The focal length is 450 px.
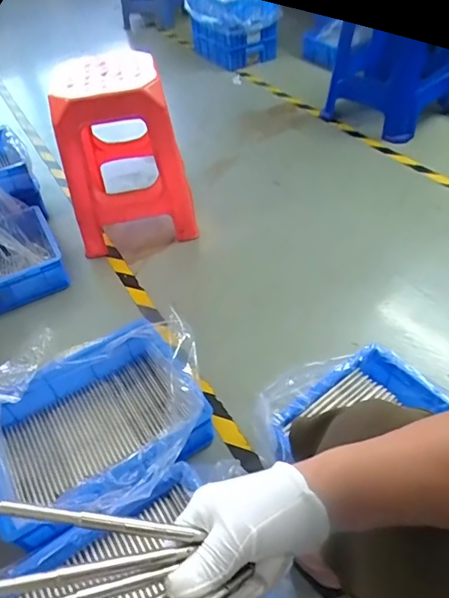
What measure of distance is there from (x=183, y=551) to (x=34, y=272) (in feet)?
3.72

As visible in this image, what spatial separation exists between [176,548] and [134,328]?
2.387 feet

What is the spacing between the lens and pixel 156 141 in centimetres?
130.6

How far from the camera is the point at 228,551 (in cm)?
27.8

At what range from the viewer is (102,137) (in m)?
1.58

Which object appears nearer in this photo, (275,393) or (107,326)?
(275,393)

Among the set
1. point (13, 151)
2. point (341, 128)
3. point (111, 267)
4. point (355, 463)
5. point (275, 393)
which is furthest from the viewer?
point (341, 128)

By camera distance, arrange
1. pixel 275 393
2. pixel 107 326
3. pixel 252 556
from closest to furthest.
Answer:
1. pixel 252 556
2. pixel 275 393
3. pixel 107 326

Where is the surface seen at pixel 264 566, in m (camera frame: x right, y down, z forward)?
(0.026, 0.177, 0.298)

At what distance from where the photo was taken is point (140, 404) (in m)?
1.01

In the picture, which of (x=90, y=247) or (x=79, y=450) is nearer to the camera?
(x=79, y=450)

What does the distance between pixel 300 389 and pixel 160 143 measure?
0.83m

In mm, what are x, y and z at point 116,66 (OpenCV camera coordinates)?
(-324, -696, 1353)

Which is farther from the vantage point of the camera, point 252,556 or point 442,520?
point 442,520

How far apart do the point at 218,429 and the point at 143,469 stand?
210mm

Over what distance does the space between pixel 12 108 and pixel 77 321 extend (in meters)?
1.68

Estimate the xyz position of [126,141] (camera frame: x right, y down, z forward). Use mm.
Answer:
(-343, -548, 1572)

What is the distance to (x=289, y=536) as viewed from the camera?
29.5 centimetres

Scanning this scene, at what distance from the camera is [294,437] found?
52.9 centimetres

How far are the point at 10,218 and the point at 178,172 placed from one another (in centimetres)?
53.5

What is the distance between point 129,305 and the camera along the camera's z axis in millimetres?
1276

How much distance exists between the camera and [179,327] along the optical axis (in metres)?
0.96

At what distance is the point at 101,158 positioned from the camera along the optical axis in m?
1.66
